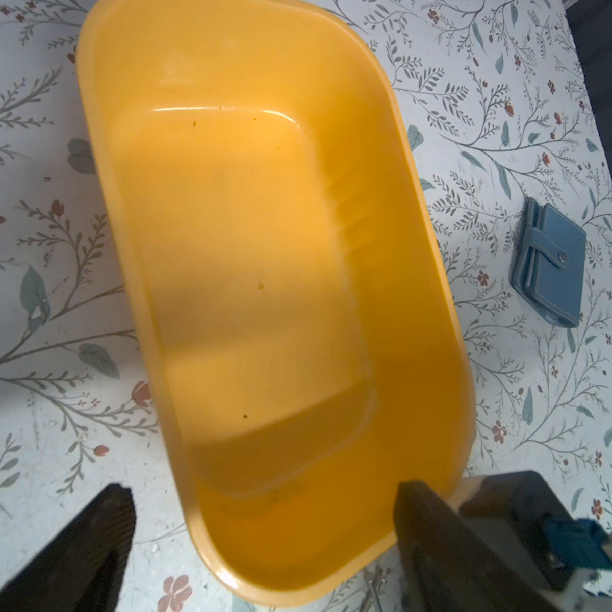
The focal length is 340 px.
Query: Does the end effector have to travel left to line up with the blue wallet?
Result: No
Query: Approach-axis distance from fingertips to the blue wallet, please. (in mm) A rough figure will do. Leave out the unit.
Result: 252
